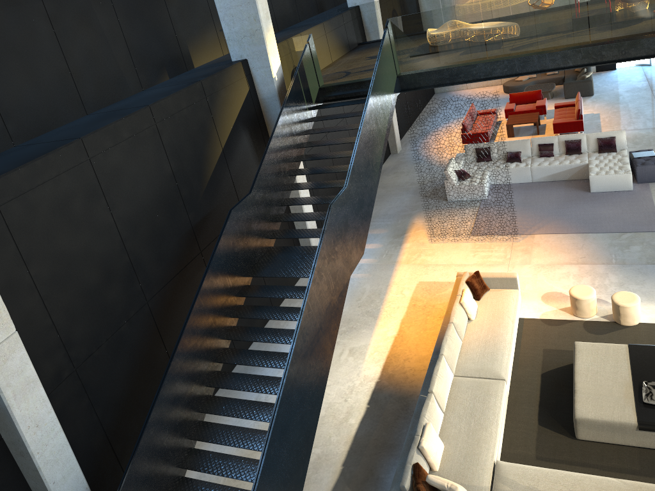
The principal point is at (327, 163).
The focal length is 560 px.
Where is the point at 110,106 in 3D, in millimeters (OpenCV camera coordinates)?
(-3617, -954, 9375)

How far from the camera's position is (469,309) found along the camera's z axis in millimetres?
9011

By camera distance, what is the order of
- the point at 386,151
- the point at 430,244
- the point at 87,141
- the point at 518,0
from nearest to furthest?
the point at 87,141 → the point at 430,244 → the point at 386,151 → the point at 518,0

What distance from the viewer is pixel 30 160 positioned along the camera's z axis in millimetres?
6728

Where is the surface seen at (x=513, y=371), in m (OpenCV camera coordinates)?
(2.76, 3.08, 8.33)

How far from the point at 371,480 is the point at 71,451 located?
12.0 feet

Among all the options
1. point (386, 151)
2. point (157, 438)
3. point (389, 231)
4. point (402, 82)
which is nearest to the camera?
point (157, 438)

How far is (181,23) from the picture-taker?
1142 cm

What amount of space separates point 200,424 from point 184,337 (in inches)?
49.9

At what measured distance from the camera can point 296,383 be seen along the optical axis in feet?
22.1

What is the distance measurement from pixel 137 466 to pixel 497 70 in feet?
28.0

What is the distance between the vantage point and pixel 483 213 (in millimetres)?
11878

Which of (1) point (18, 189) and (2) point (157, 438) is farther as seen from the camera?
(2) point (157, 438)

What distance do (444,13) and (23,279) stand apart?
2682cm

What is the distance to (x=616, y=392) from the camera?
23.2 ft

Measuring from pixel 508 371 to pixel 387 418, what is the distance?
1.85 metres

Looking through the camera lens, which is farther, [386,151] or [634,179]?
[386,151]

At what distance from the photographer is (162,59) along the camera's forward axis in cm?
1082

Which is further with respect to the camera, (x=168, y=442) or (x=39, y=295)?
(x=168, y=442)

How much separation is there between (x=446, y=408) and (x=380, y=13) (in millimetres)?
25599

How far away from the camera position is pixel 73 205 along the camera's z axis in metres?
7.17

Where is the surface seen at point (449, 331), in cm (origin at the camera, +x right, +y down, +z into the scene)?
(183, 252, 842)

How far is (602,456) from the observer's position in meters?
6.72
